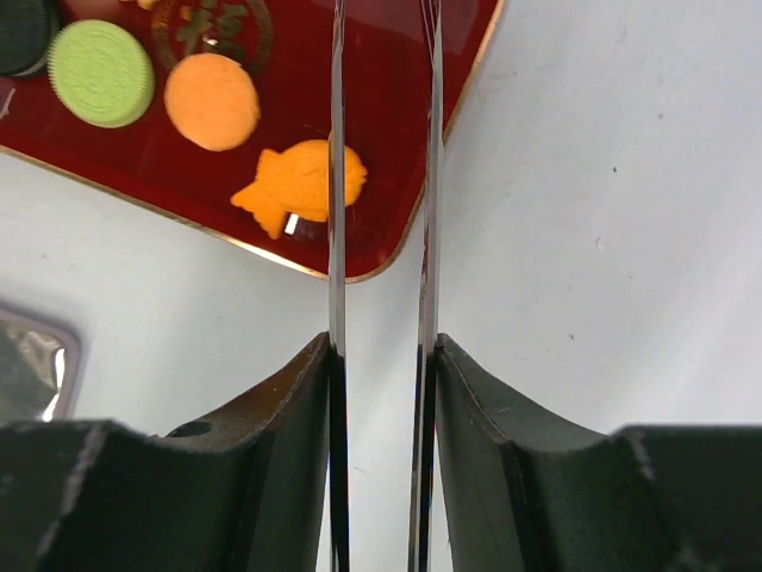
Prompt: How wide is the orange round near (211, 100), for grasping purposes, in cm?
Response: 4 centimeters

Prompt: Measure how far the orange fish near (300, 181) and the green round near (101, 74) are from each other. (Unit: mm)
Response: 101 millimeters

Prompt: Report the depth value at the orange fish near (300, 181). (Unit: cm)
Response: 21 centimeters

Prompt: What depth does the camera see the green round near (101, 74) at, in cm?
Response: 21 centimeters

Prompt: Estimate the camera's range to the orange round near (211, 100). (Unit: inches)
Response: 8 inches

